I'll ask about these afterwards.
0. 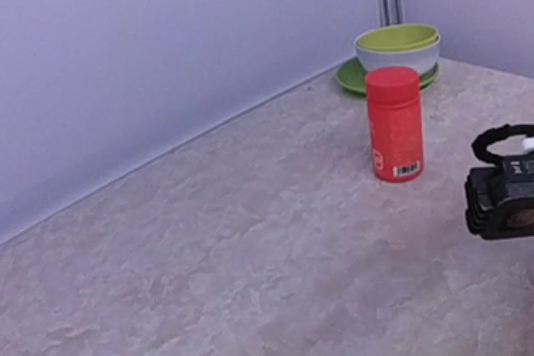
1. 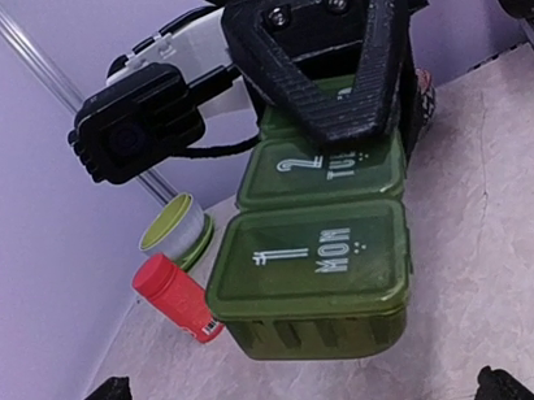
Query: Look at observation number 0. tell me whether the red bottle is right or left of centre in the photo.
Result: right
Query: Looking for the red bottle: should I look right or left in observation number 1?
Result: left
